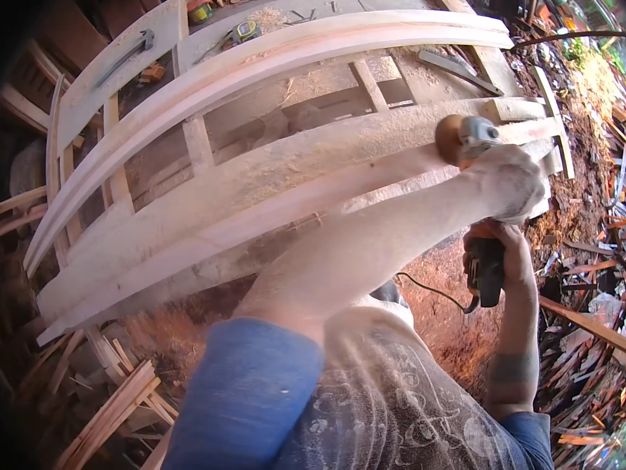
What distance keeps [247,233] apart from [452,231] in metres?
0.257

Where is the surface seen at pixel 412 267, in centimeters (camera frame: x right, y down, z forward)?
(58.0, 18.7, 131.1)

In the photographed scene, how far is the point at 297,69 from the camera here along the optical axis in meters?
0.445

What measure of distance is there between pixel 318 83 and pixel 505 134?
115.1 centimetres

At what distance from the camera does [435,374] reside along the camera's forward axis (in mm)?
223

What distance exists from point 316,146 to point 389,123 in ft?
0.494

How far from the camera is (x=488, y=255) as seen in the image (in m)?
0.258

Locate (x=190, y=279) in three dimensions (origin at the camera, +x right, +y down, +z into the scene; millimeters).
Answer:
(-259, 90, 452)

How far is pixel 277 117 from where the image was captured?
30.57 inches

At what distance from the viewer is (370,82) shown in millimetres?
461

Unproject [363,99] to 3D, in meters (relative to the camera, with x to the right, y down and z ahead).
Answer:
(0.152, -0.441, 0.680)

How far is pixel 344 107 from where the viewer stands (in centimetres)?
70.9

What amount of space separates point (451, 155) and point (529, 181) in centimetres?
15.4

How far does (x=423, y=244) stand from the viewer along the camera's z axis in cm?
19.8

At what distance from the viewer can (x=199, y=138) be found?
1.570ft

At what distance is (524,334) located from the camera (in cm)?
22.3
